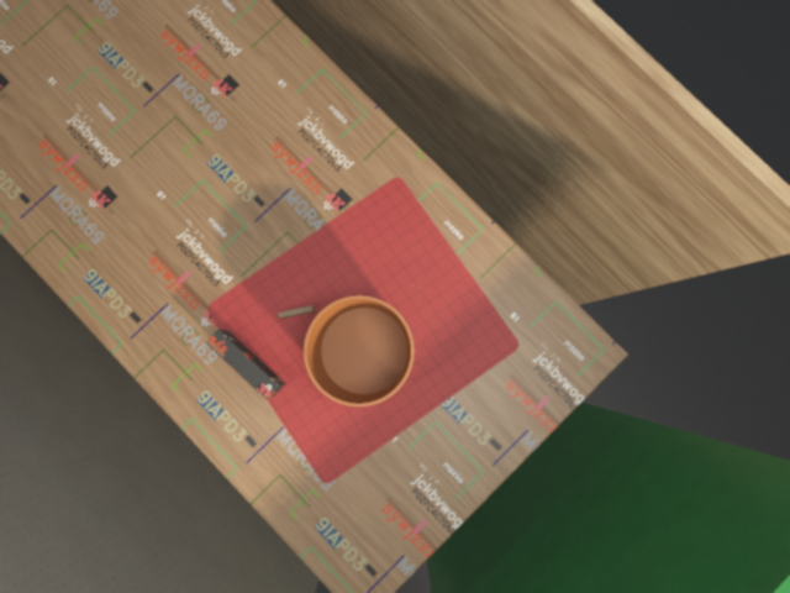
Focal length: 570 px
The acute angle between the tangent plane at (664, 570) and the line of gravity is 0°.
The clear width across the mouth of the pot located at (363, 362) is 5.8 inches.
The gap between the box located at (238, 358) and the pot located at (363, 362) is 2.4 inches.
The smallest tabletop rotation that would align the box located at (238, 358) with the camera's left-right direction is 42°.
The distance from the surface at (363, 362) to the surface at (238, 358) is 7.7 inches.
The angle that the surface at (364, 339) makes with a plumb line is 90°.
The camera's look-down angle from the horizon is 85°.
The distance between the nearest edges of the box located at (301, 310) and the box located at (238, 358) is 2.8 inches.
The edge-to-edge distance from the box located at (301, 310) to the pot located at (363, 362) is 1.1 inches.
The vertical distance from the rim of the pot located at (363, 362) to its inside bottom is 5.0 inches.
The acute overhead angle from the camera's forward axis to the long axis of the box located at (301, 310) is 80°.
